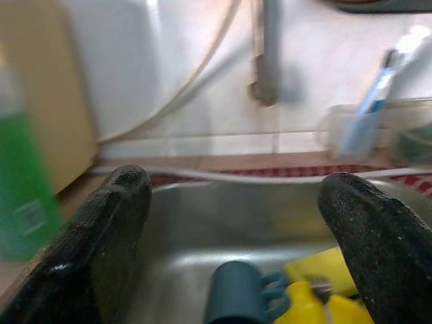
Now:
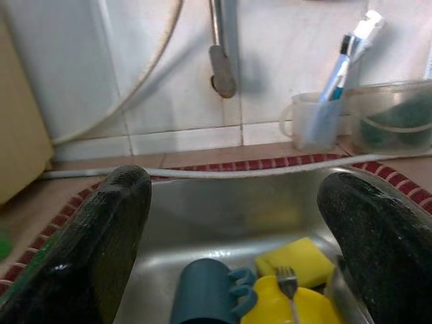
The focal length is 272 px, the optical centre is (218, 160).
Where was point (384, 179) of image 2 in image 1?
[423, 193]
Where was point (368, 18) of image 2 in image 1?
[412, 33]
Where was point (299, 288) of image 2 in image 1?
[333, 296]
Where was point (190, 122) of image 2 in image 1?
[226, 128]
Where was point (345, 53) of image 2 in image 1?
[386, 67]
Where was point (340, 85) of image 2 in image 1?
[380, 98]
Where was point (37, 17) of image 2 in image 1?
[95, 26]
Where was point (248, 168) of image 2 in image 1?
[280, 175]
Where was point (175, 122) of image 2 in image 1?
[212, 127]
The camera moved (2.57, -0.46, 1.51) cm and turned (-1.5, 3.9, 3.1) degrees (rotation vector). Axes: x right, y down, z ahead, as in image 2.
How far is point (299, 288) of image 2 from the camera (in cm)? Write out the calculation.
Same point in image 1: (333, 296)
Lens distortion: small
With the camera's turn undone = (333, 296) rotated by (1.5, -3.9, -3.1) degrees = (317, 278)
Shift in x = 317 - 299 = 18 px
Pixels from centre = 317 - 218 = 99 px
Depth = (focal length × move right - pixels from centre × move ahead) / shift = (272 × 2.57 - 99 × 1.51) / 18 = (699.04 - 149.49) / 18 = 549.55 / 18 = 30.5 cm
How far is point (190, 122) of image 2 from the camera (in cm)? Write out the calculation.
Same point in image 1: (226, 128)
Lens distortion: small
With the camera's turn undone = (226, 128) rotated by (1.5, -3.9, -3.1) degrees = (206, 121)
Shift in x = 206 - 190 = 16 px
Pixels from centre = 206 - 218 = -12 px
Depth = (focal length × move right - pixels from centre × move ahead) / shift = (272 × 2.57 - (-12) × 1.51) / 16 = (699.04 - (-18.12)) / 16 = 717.16 / 16 = 44.8 cm
